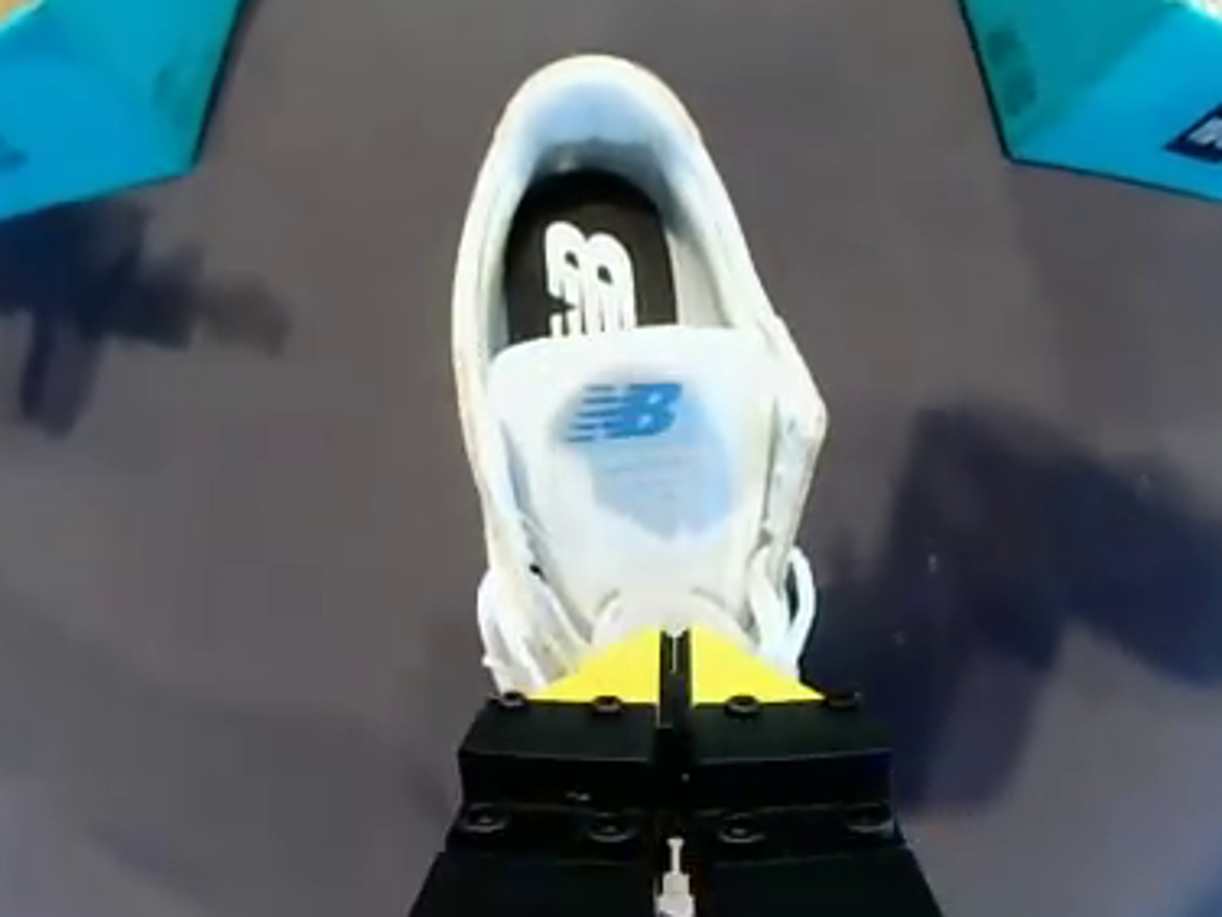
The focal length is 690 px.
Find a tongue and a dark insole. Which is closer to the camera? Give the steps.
Tongue: at (638, 430), depth: about 15.0 cm
Dark insole: at (586, 252), depth: about 22.9 cm
Depths: 15.0 < 22.9
Answer: tongue
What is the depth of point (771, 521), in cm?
15.3
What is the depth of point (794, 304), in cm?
28.4
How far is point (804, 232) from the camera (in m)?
0.291
